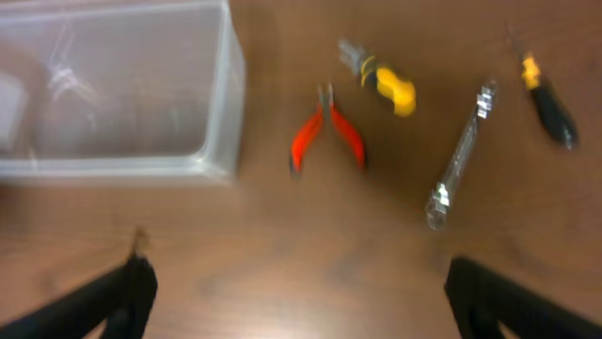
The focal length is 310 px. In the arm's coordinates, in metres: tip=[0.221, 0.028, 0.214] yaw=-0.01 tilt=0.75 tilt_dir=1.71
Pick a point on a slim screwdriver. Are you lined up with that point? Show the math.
Slim screwdriver: pixel (545, 99)
Going straight down, the gripper lands at: (330, 271)
Gap right in the picture ≈ 0.234 m
Gap up in the picture ≈ 0.176 m
Picture right, in the arm's axes = (cos(yaw), sin(yaw)) = (cos(-0.01), sin(-0.01)) = (1.000, -0.010)
Picture up, in the arm's axes = (-sin(yaw), cos(yaw)) = (0.010, 1.000)
Move = gap right × picture right + gap up × picture up = 0.234 × (1.000, -0.010) + 0.176 × (0.010, 1.000) = (0.236, 0.174) m
New position = tip + move = (0.221, 0.028) + (0.236, 0.174) = (0.457, 0.202) m
Distance to move = √(0.236² + 0.174²) = 0.293 m
Lined up (within 0.02 m)? 0.293 ≥ 0.02, so no
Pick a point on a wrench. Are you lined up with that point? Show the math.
Wrench: pixel (459, 169)
Going straight down, the gripper lands at: (330, 271)
Gap right in the picture ≈ 0.137 m
Gap up in the picture ≈ 0.102 m
Picture right, in the arm's axes = (cos(yaw), sin(yaw)) = (cos(-0.01), sin(-0.01)) = (1.000, -0.010)
Picture up, in the arm's axes = (-sin(yaw), cos(yaw)) = (0.010, 1.000)
Move = gap right × picture right + gap up × picture up = 0.137 × (1.000, -0.010) + 0.102 × (0.010, 1.000) = (0.138, 0.101) m
New position = tip + move = (0.221, 0.028) + (0.138, 0.101) = (0.359, 0.129) m
Distance to move = √(0.138² + 0.101²) = 0.171 m
Lined up (within 0.02 m)? 0.171 ≥ 0.02, so no
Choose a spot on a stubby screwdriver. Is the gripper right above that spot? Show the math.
Stubby screwdriver: pixel (382, 80)
Going straight down, the gripper lands at: (330, 271)
Gap right in the picture ≈ 0.062 m
Gap up in the picture ≈ 0.197 m
Picture right, in the arm's axes = (cos(yaw), sin(yaw)) = (cos(-0.01), sin(-0.01)) = (1.000, -0.010)
Picture up, in the arm's axes = (-sin(yaw), cos(yaw)) = (0.010, 1.000)
Move = gap right × picture right + gap up × picture up = 0.062 × (1.000, -0.010) + 0.197 × (0.010, 1.000) = (0.064, 0.196) m
New position = tip + move = (0.221, 0.028) + (0.064, 0.196) = (0.285, 0.224) m
Distance to move = √(0.064² + 0.196²) = 0.206 m
Lined up (within 0.02 m)? 0.206 ≥ 0.02, so no
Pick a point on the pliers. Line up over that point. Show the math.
Pliers: pixel (309, 131)
Going straight down, the gripper lands at: (330, 271)
Gap right in the picture ≈ -0.020 m
Gap up in the picture ≈ 0.154 m
Picture right, in the arm's axes = (cos(yaw), sin(yaw)) = (cos(-0.01), sin(-0.01)) = (1.000, -0.010)
Picture up, in the arm's axes = (-sin(yaw), cos(yaw)) = (0.010, 1.000)
Move = gap right × picture right + gap up × picture up = -0.020 × (1.000, -0.010) + 0.154 × (0.010, 1.000) = (-0.018, 0.154) m
New position = tip + move = (0.221, 0.028) + (-0.018, 0.154) = (0.203, 0.182) m
Distance to move = √((-0.018)² + 0.154²) = 0.155 m
Already lined up (within 0.02 m)? 0.155 ≥ 0.02, so no
